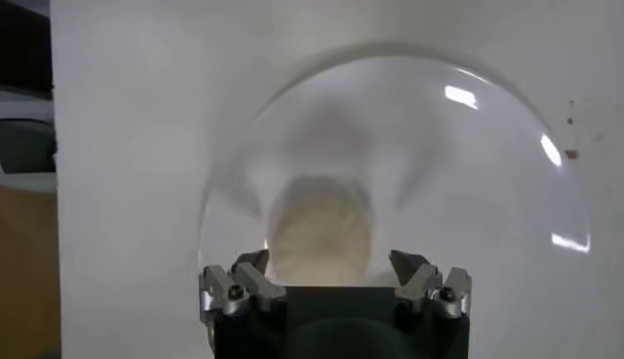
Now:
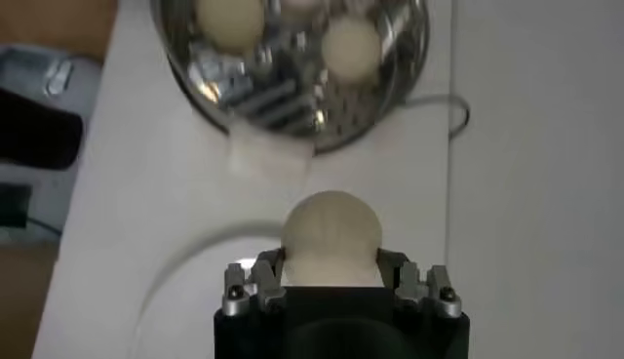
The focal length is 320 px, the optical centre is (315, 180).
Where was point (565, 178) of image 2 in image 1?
out of view
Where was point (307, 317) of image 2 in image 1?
on the gripper
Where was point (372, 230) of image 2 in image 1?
moved
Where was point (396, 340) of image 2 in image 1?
on the gripper
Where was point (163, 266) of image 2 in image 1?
[224, 145]
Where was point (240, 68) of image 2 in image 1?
out of view
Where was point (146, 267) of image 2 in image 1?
[198, 150]
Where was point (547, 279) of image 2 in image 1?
out of view
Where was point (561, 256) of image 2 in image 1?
out of view
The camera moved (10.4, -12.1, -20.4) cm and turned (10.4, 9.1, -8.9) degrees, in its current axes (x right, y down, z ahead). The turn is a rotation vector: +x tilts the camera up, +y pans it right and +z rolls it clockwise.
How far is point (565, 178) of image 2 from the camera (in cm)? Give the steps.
In image 1: out of view, so can't triangulate
Estimated depth ≈ 62.0 cm
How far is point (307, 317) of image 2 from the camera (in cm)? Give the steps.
In image 1: it moves with the camera, so can't triangulate
Estimated depth ≈ 14.2 cm
